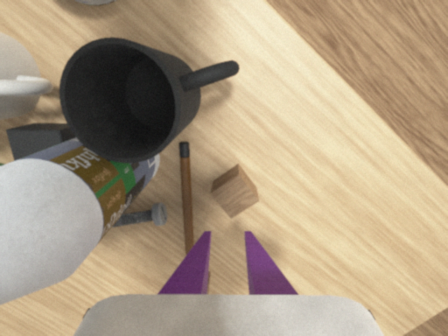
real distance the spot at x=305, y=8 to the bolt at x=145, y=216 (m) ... 0.75
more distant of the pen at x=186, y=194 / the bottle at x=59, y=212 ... pen
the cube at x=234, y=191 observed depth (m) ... 0.23
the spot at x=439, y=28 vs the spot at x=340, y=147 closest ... spot at x=340, y=147
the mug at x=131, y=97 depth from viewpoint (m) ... 0.23
